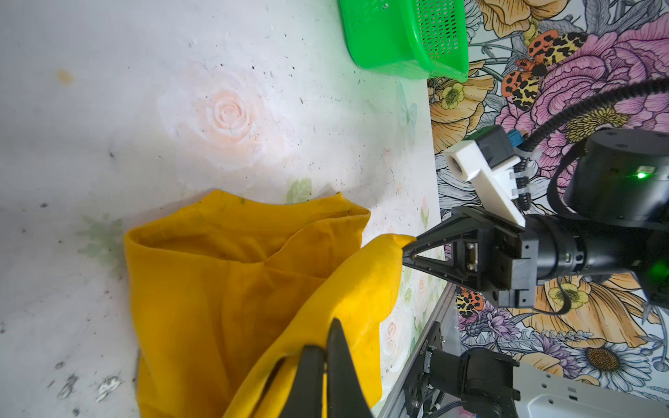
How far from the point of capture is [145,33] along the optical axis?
0.477 feet

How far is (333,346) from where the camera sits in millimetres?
77

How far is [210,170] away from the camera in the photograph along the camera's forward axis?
171mm

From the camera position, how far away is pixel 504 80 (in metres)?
0.57

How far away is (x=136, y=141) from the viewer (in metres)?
0.14

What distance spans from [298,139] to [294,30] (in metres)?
0.11

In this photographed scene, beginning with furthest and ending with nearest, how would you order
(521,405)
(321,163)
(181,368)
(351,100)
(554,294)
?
1. (554,294)
2. (521,405)
3. (351,100)
4. (321,163)
5. (181,368)

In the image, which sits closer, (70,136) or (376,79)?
(70,136)

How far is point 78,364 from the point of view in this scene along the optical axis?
117 millimetres

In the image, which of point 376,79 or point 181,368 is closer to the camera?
point 181,368

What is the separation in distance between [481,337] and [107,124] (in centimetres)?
91.3

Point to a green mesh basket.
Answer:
[380,44]

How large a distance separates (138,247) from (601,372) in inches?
36.38

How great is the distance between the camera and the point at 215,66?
17.9cm

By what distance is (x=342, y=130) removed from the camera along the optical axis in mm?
302

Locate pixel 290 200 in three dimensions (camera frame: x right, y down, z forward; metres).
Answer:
(-0.035, -0.001, 0.228)

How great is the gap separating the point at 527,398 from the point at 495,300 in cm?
27.8

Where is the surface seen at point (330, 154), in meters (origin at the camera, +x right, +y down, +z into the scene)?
(0.005, -0.052, 0.280)
